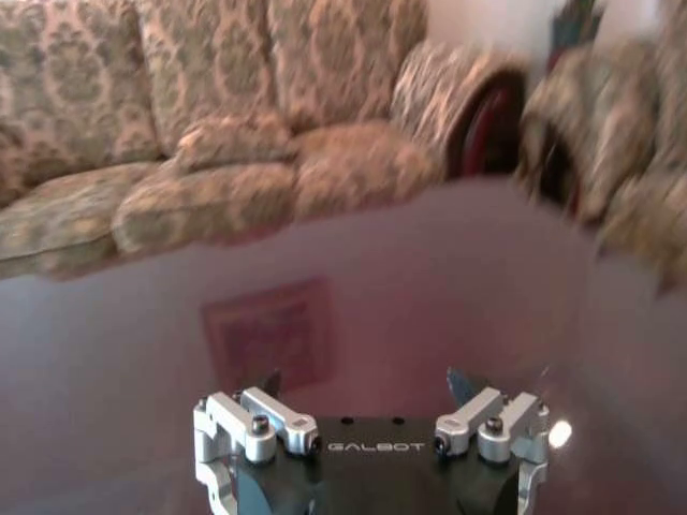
> What size is the small cushion at pixel (249,138) along its longest edge?
~1.3ft
> How far off is the small cushion at pixel (249,138) from whoever took this picture?
~4.2ft
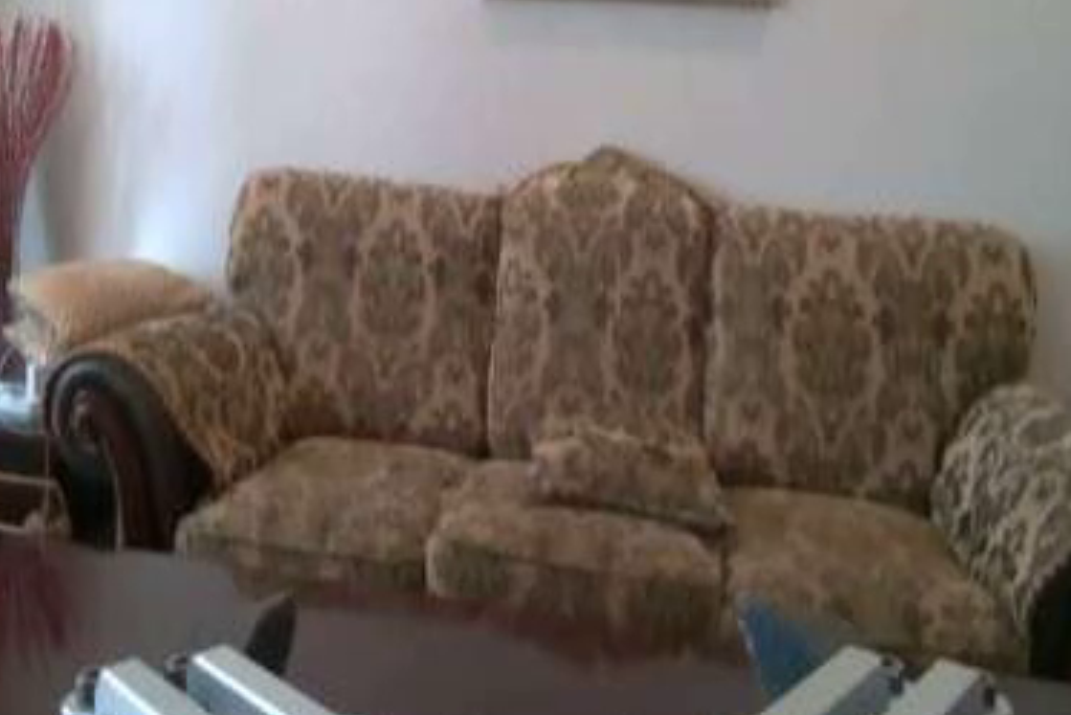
> How far off is the small cushion at pixel (598,469) from whoever took this picture?
~6.4ft
